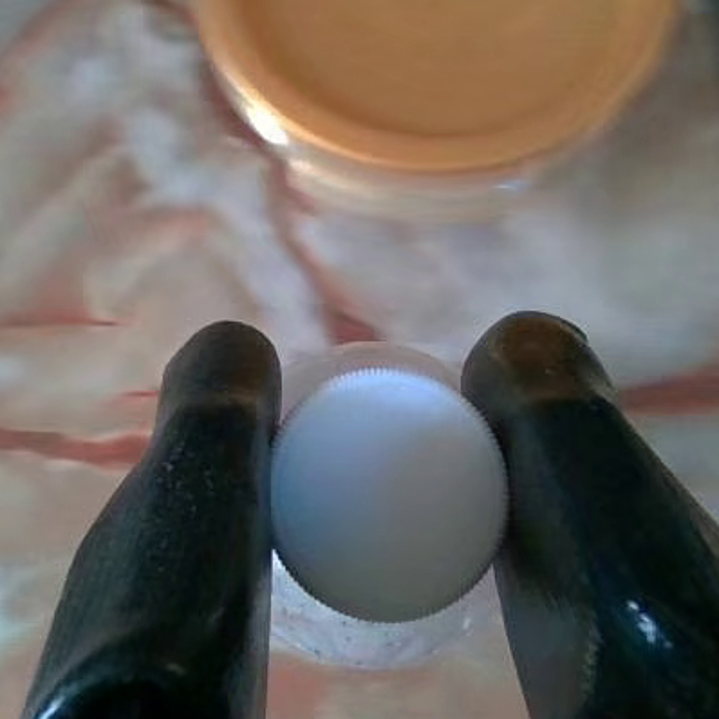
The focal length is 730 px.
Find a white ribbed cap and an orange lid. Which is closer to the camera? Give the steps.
White ribbed cap: pixel (389, 481), depth ≈ 7.9 cm
Orange lid: pixel (436, 35), depth ≈ 19.7 cm
Compare the depths: 7.9 < 19.7
Closer to the camera: white ribbed cap
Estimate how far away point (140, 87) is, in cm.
25.3
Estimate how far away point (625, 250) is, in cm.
23.0
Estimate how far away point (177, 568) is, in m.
0.057
